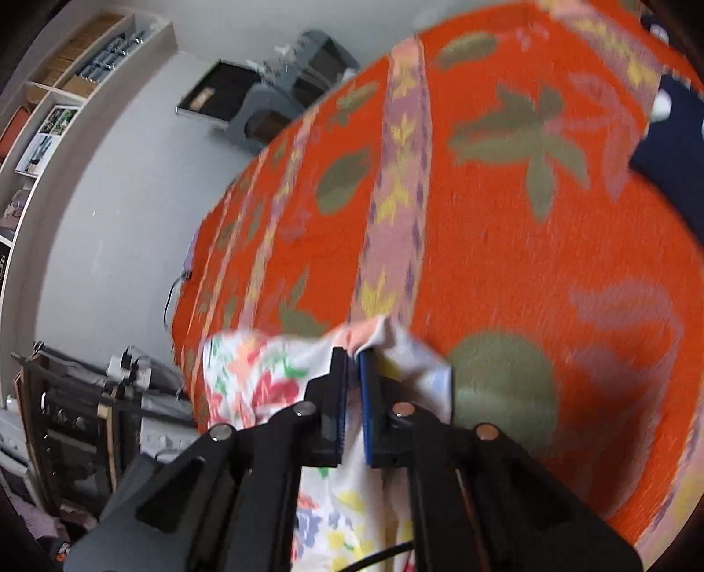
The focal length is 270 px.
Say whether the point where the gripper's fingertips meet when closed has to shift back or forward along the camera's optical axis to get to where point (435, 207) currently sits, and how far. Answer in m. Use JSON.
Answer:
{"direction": "forward", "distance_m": 0.045}

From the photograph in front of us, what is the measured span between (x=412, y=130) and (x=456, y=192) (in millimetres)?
96

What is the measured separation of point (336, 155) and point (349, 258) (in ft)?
0.530

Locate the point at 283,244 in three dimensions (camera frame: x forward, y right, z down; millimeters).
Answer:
(329, -88, -53)

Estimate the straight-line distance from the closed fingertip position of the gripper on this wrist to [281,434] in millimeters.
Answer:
65

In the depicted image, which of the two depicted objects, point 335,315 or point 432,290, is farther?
point 335,315

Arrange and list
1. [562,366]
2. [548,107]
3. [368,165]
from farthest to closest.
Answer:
[368,165]
[548,107]
[562,366]

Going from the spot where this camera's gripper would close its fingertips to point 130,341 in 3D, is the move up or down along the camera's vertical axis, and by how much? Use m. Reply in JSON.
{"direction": "down", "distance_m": 0.195}

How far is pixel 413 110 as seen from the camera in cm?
22.3

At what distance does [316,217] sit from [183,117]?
1.276 metres

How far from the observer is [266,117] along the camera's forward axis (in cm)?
71.8

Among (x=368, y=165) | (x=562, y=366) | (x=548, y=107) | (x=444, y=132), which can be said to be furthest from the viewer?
(x=368, y=165)

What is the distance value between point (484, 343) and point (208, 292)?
611 millimetres

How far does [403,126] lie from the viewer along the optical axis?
226 mm

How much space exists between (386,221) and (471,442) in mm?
170

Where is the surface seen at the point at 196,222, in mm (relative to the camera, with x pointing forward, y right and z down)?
(1059, -718, -292)

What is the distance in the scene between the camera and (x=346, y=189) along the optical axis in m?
0.262

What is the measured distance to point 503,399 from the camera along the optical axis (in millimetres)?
107

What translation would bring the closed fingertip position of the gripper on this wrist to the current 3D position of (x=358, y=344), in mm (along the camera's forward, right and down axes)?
(8, 1, -7)

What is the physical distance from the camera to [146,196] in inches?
34.72

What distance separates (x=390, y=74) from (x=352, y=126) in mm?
99

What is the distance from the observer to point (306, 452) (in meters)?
0.069

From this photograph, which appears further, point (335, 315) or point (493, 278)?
point (335, 315)

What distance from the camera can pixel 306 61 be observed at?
70.2 cm

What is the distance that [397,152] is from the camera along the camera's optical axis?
8.72 inches

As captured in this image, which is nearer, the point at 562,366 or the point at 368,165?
the point at 562,366

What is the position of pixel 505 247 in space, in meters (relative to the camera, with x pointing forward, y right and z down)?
(0.130, 0.083, -0.021)
